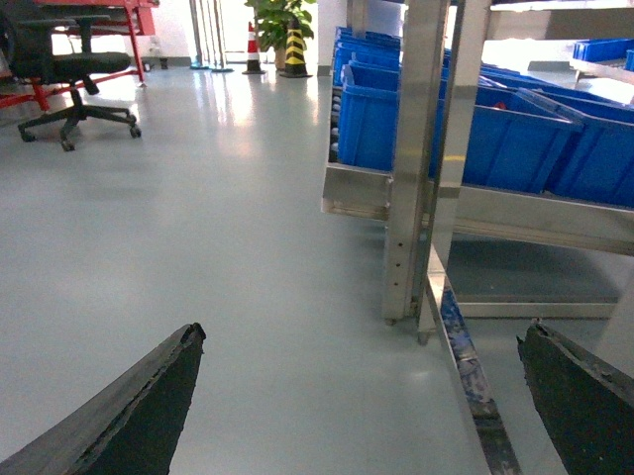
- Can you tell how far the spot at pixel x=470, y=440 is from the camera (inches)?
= 19.2
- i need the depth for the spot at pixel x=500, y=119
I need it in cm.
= 78.5
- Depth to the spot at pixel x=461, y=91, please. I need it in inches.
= 24.0
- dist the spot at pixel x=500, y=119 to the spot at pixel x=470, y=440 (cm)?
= 60.1
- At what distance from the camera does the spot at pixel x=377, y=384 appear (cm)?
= 79.3
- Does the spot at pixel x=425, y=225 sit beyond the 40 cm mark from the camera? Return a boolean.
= True
